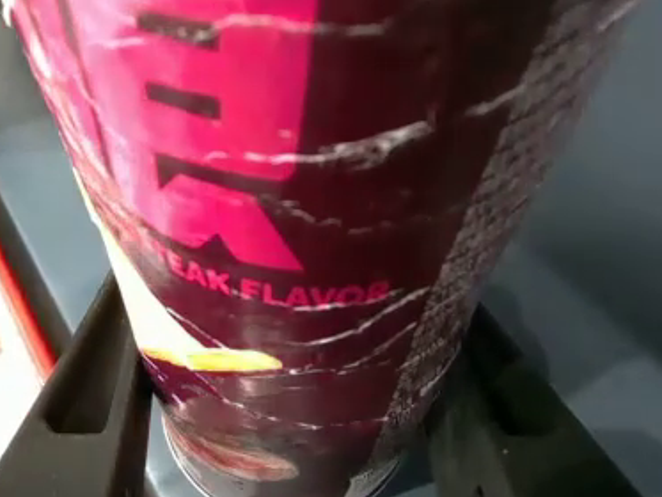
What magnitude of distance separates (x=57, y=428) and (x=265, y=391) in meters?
0.032

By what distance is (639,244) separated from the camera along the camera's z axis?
209 millimetres

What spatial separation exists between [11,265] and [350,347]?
0.176m

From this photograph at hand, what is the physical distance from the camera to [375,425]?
0.302ft

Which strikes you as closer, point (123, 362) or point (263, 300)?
point (263, 300)

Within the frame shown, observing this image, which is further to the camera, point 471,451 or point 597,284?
point 597,284

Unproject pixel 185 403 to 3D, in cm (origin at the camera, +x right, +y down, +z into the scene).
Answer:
(-2.3, 2.5, 8.9)

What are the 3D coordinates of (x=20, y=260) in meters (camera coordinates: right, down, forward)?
(-0.115, 0.004, 0.201)

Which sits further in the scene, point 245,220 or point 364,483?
point 364,483

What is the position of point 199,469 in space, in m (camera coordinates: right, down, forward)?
(-0.027, 0.045, 0.115)

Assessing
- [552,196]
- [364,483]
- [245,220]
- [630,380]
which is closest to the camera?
[245,220]

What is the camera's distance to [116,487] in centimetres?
7.3

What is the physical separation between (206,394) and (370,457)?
0.118ft

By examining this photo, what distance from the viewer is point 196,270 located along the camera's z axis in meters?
0.060

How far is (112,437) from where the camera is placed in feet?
0.254

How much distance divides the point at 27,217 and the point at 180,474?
4.76 inches

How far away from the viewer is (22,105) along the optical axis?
9.84 inches

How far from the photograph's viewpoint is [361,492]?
119 mm

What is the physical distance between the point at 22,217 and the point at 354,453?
0.571 feet

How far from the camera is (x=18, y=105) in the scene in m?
0.250

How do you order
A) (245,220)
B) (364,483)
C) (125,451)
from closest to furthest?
1. (245,220)
2. (125,451)
3. (364,483)

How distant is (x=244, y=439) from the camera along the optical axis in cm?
9.2
